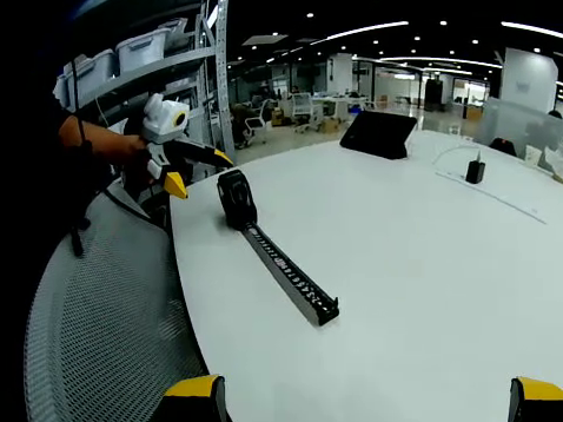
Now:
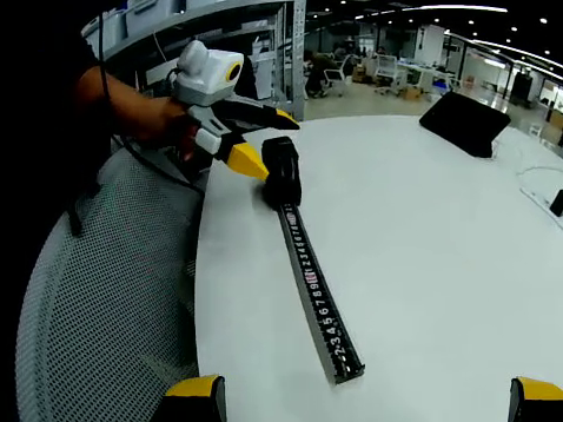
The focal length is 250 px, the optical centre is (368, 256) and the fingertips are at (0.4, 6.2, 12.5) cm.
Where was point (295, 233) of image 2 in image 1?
[261, 242]
